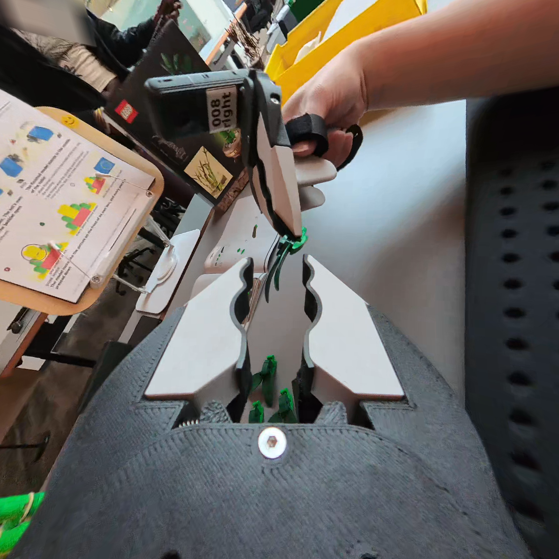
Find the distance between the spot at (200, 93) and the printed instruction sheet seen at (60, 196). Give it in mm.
about 379 millimetres
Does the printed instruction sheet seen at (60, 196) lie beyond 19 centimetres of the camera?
yep
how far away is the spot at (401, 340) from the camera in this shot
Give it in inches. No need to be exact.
about 3 inches
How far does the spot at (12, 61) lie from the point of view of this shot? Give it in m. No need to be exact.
about 0.70 metres
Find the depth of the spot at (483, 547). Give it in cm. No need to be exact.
about 4 centimetres
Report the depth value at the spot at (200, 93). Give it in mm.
about 201 millimetres
